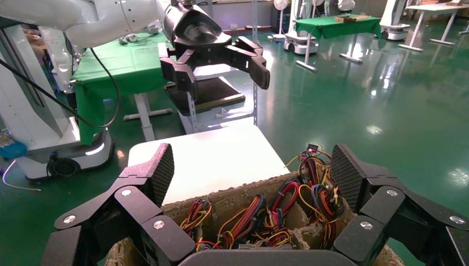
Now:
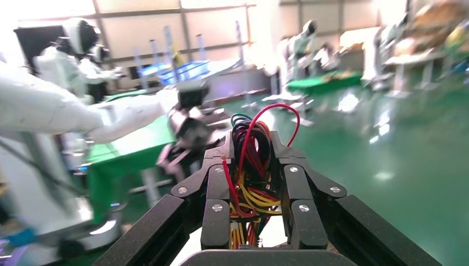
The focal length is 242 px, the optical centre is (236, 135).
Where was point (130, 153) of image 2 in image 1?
[121, 74]
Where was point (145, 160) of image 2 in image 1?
[138, 84]
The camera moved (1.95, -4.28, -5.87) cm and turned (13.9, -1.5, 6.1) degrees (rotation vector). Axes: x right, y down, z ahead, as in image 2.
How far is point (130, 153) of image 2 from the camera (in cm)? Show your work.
In image 1: (121, 74)
Lens distortion: small
Without the rotation = (121, 74) rotated by (-13.9, 1.5, -6.1) degrees = (129, 146)
Parallax in y = 146 - 153 = -7 px, too small to triangulate
Depth: about 133.4 cm
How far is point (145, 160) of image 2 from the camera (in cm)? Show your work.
In image 1: (138, 84)
Lens distortion: small
Without the rotation = (138, 84) rotated by (-13.9, 1.5, -6.1) degrees = (145, 154)
Parallax in y = 154 - 160 = -6 px, too small to triangulate
Depth: about 137.6 cm
